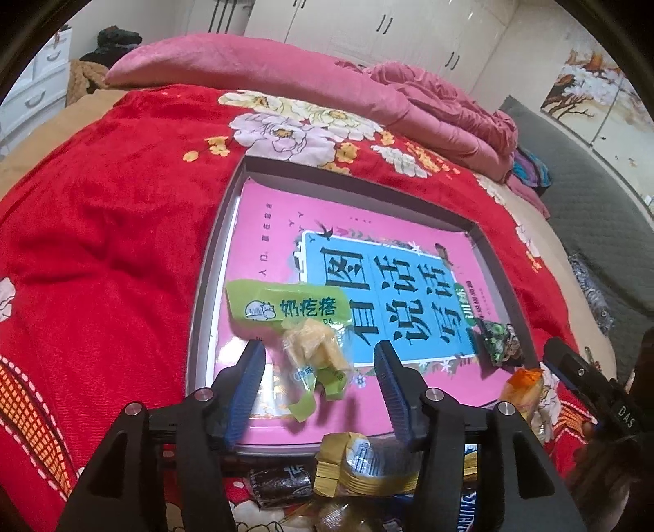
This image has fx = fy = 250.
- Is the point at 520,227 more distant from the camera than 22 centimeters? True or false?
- True.
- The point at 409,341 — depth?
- About 18.2 centimeters.
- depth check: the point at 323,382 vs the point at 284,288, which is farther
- The point at 284,288.
